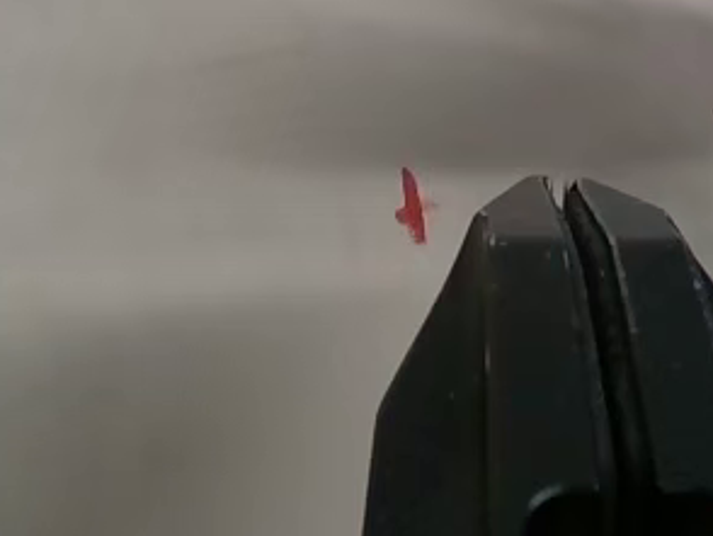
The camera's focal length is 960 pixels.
How far off is the spot at pixel [168, 175] from whoever took this picture?
A) 8.3 cm
B) 15.2 cm
C) 4.5 cm
B
Which is the more distant of the spot at pixel [32, 534] and the spot at pixel [282, 61]?
A) the spot at pixel [32, 534]
B) the spot at pixel [282, 61]
B
Estimate the camera's range to the spot at pixel [49, 197].
A) 28.4 cm
B) 13.9 cm
B
Depth-wise, which is further back, the spot at pixel [539, 54] or the spot at pixel [103, 141]?
A) the spot at pixel [103, 141]
B) the spot at pixel [539, 54]
B
For this image, determine the depth of the spot at pixel [323, 93].
A) 80.7 cm
B) 38.3 cm
C) 18.2 cm
C
